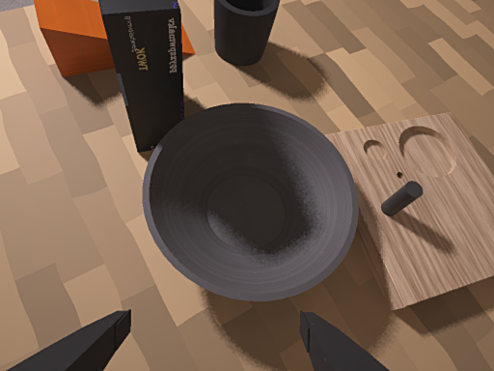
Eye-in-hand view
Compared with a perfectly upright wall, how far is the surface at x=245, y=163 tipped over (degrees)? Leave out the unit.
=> 47
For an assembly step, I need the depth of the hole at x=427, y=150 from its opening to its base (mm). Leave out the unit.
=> 6
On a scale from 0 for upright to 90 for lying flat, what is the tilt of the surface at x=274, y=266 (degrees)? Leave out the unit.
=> 45
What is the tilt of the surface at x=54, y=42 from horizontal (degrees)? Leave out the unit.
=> 90
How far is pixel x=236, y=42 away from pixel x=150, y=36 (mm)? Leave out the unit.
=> 123
